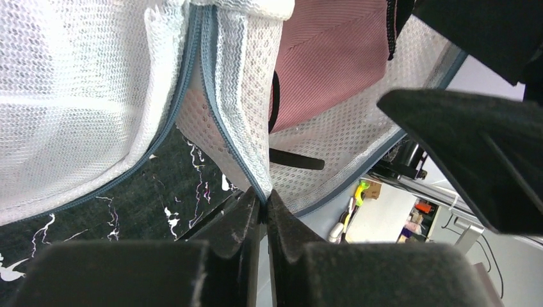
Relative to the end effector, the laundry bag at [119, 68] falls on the left.
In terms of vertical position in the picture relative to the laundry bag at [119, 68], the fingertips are further down.
